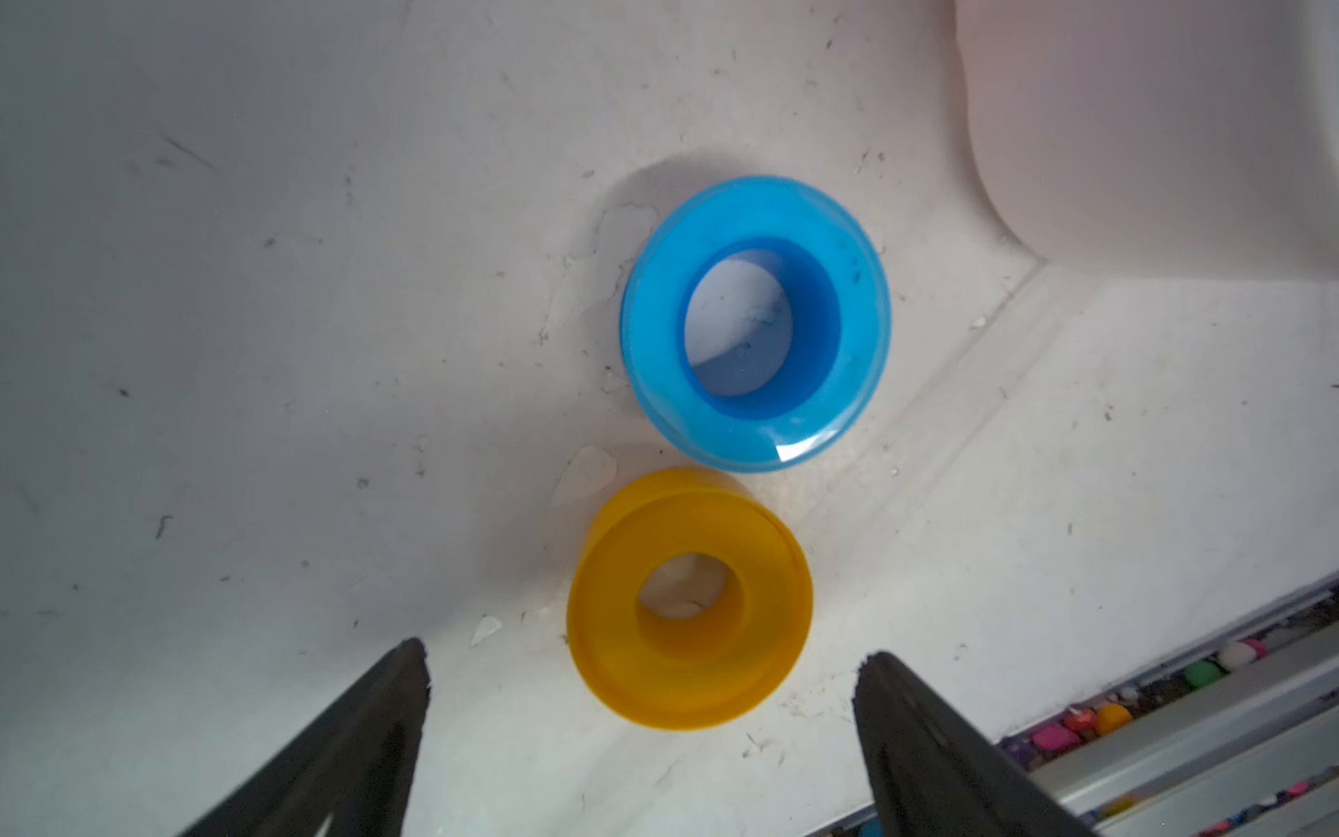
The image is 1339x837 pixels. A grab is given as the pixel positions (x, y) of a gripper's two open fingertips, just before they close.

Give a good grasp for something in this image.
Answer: [[723, 497], [753, 139]]

